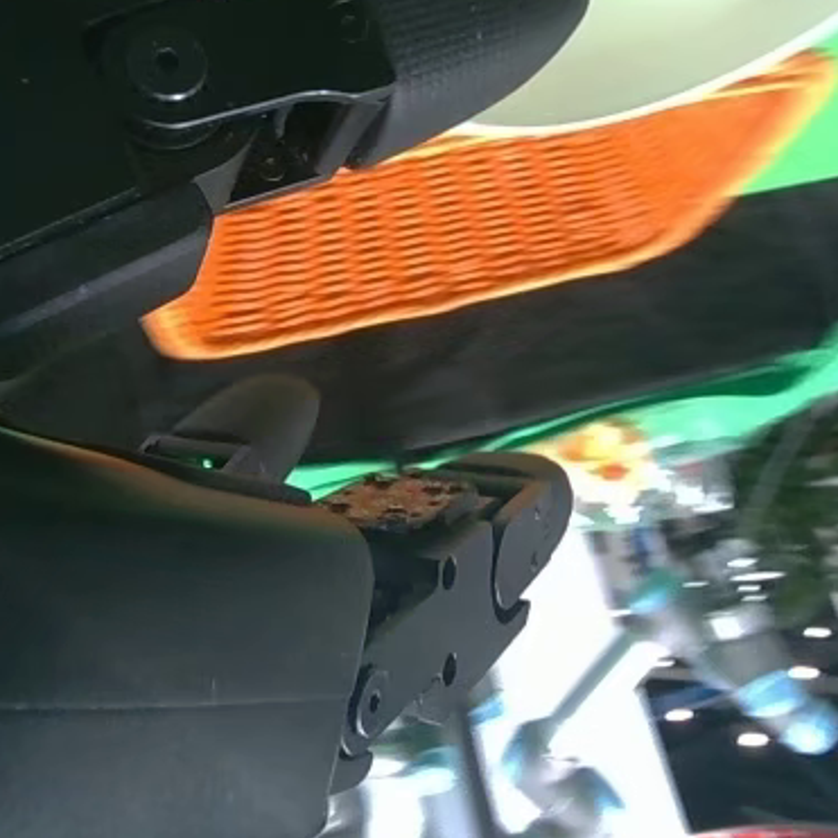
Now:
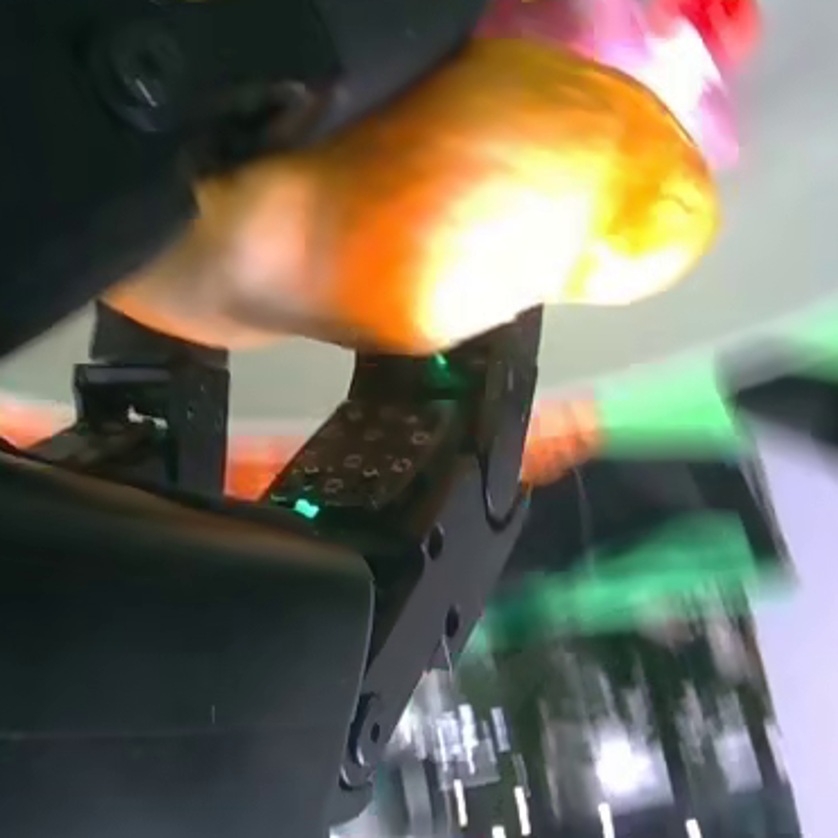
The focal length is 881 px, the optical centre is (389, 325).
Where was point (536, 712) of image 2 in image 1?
[813, 541]
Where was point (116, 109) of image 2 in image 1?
on the gripper
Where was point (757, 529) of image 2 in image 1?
out of view
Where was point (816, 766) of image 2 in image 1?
out of view
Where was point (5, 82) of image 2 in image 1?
on the gripper
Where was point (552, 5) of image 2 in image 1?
out of view
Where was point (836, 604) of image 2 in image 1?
out of view
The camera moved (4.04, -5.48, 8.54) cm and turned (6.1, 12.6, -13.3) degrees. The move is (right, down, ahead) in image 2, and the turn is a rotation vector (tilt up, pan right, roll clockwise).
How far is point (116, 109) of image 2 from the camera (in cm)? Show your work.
Match in image 1: it moves with the camera, so can't triangulate
Depth by eye: about 7.3 cm
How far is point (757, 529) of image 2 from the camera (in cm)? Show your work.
Match in image 1: out of view, so can't triangulate
Depth by eye: about 110.0 cm
